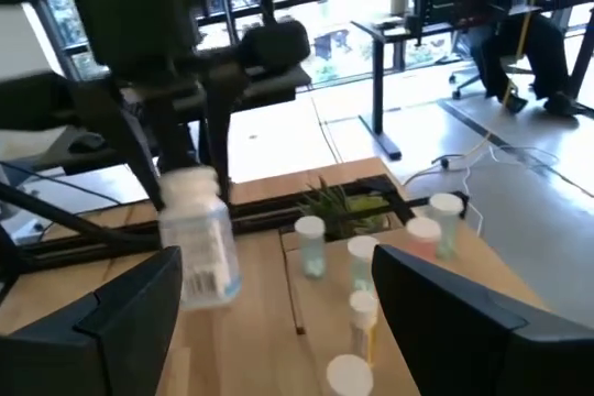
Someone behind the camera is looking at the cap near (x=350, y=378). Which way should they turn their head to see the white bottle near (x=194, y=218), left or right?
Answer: left
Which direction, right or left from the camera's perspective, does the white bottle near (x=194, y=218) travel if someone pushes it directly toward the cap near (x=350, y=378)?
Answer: right
